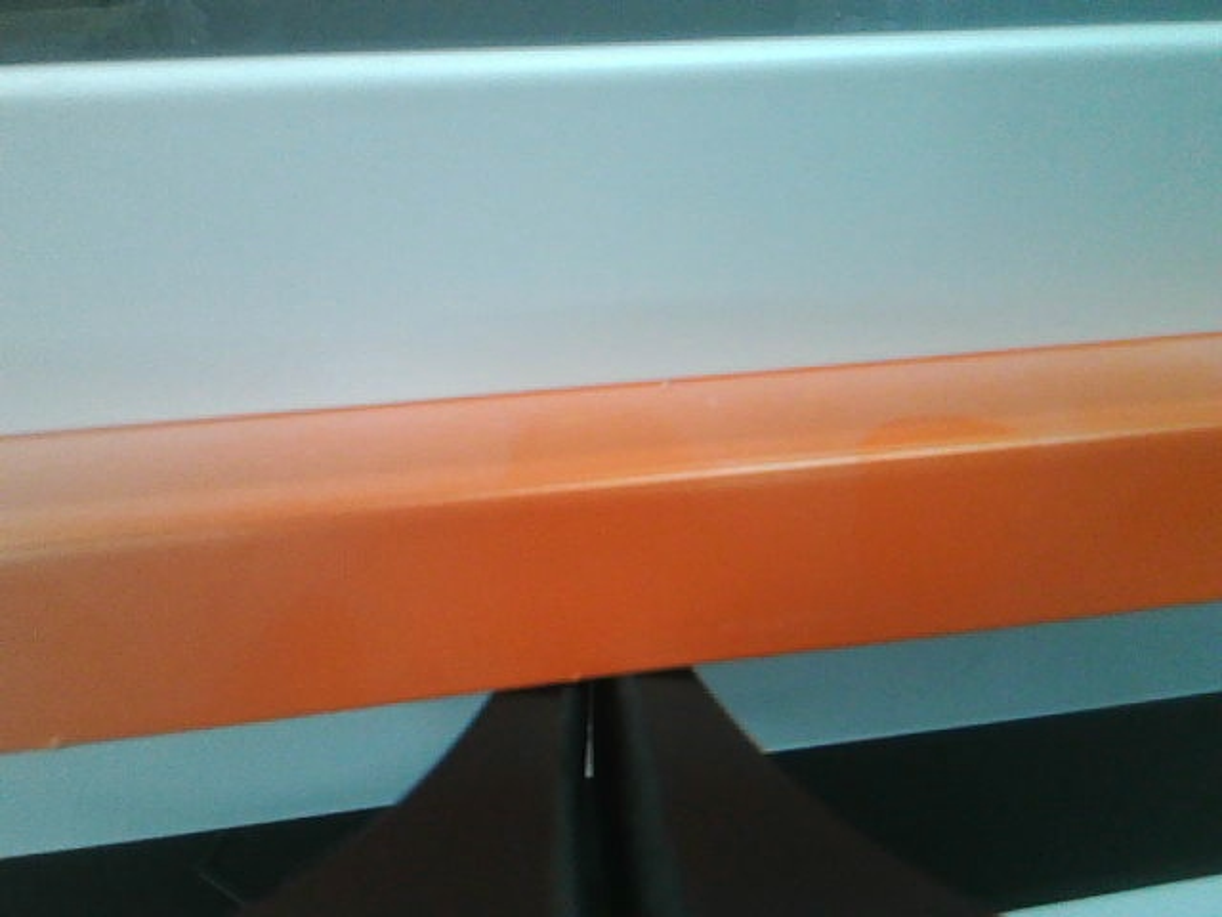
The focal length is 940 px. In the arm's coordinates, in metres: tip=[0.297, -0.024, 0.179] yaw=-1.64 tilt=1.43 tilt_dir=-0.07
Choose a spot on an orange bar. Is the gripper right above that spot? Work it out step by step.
Orange bar: pixel (249, 568)
Going straight down, the gripper lands at: (595, 657)
Offset right in the picture ~ -0.032 m
Offset up in the picture ~ -0.022 m (as if seen from straight overhead; perspective puts the point's pixel above the landing spot)
Picture right, in the arm's axes = (cos(yaw), sin(yaw)) = (cos(-1.64), sin(-1.64)) = (-0.069, -0.998)
Picture up, in the arm's axes = (-sin(yaw), cos(yaw)) = (0.998, -0.069)
Move = offset right * picture right + offset up * picture up = -0.032 * (-0.069, -0.998) + (-0.022) * (0.998, -0.069) = (-0.020, 0.033) m
New position = tip + move = (0.297, -0.024) + (-0.020, 0.033) = (0.277, 0.009) m
Distance to move = sqrt((-0.020)**2 + 0.033**2) = 0.039 m
Lined up (within 0.02 m)? 0.039 >= 0.02, so no
